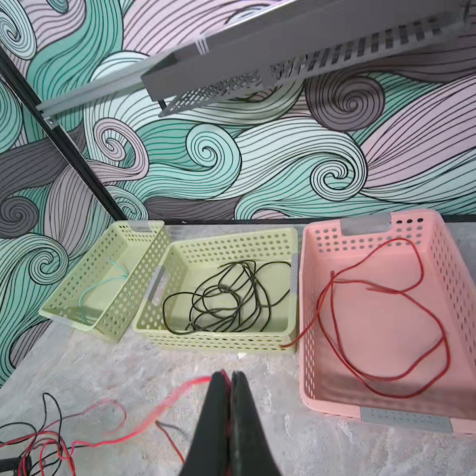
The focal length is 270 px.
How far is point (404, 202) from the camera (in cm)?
54.9
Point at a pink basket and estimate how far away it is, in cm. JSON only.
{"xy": [475, 402], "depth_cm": 33.0}
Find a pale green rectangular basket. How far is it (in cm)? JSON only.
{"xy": [192, 260], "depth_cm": 64.3}
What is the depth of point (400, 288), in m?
0.455
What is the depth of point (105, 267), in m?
0.772
